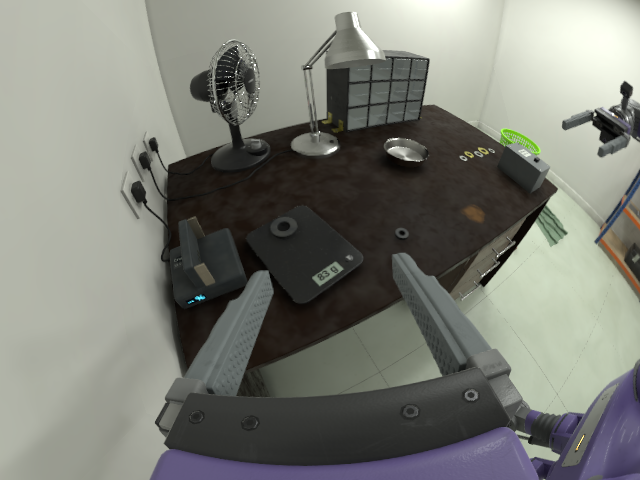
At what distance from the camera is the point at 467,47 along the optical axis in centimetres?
189.0

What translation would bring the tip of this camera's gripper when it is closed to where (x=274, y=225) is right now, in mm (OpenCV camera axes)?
(-109, -55, 403)

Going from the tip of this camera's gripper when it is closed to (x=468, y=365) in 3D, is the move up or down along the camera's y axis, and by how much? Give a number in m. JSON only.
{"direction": "down", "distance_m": 0.017}

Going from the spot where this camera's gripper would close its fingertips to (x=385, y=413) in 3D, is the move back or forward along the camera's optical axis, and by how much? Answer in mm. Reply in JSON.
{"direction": "back", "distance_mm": 120}

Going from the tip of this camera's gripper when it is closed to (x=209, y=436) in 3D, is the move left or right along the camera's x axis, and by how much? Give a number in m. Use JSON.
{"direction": "left", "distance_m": 0.033}

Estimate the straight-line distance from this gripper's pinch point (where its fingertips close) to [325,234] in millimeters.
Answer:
394

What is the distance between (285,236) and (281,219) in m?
0.053

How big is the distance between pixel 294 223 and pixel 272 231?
2.07 inches

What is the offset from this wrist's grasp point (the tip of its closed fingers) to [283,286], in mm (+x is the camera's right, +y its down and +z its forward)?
(-76, 65, 310)

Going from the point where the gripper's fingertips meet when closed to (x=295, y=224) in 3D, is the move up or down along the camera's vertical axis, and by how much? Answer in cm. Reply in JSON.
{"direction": "up", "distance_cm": 5.7}

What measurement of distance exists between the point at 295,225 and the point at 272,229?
5.2 centimetres

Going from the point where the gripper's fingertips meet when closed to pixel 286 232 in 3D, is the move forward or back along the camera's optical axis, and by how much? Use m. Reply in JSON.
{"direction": "forward", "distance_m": 0.388}

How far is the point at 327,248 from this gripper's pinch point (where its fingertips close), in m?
0.368

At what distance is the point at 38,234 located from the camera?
150 millimetres

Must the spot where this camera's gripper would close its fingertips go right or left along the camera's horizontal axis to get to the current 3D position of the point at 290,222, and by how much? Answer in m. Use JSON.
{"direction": "left", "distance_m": 0.074}

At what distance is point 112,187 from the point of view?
37.0 cm

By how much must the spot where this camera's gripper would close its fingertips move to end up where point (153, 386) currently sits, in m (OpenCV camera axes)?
(-0.252, 0.193, 0.112)

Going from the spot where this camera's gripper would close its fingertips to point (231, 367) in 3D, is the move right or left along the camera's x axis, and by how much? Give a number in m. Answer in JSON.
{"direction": "left", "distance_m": 0.042}

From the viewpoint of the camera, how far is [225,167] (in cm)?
75.5

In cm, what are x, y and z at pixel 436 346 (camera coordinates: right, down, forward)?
(4.6, 4.2, 8.8)
